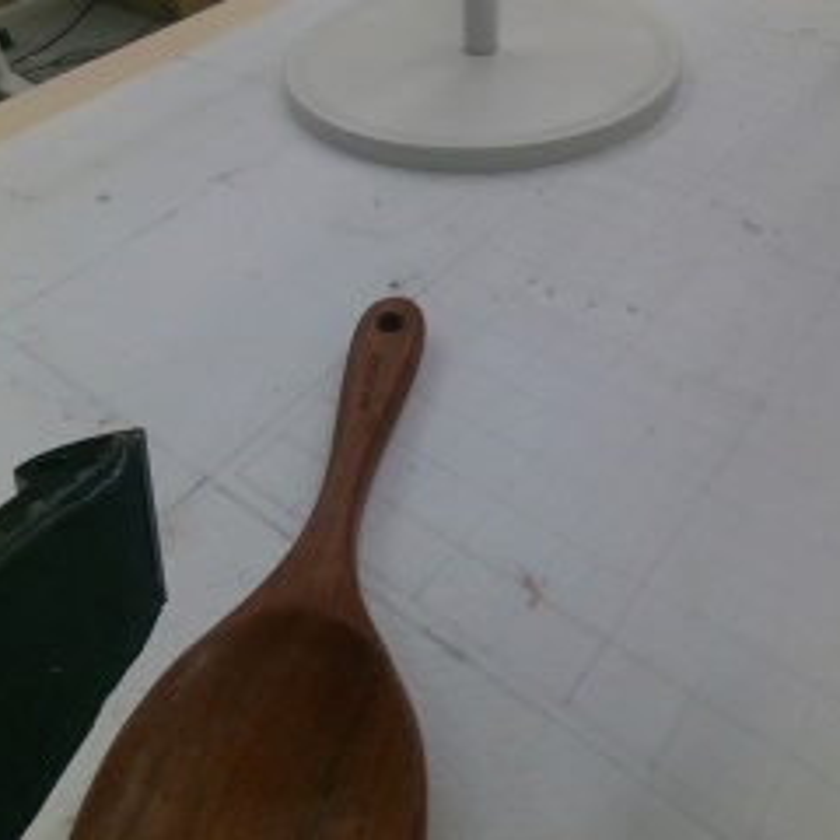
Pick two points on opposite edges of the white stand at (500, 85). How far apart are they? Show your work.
Actual size ≈ 19.4 cm
Opposite edges: (288, 85), (673, 85)
Size in the image = 673 − 288 = 385 px
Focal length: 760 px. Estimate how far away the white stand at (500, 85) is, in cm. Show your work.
Depth = focal length × actual size / size in the image = 760 × 19.4 / 385 = 38.3 cm
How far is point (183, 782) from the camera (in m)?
0.157
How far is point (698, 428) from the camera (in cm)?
23.6
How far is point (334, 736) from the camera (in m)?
0.165
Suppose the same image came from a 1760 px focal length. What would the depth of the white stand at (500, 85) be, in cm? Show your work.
Depth = focal length × actual size / size in the image = 1760 × 19.4 / 385 = 88.7 cm
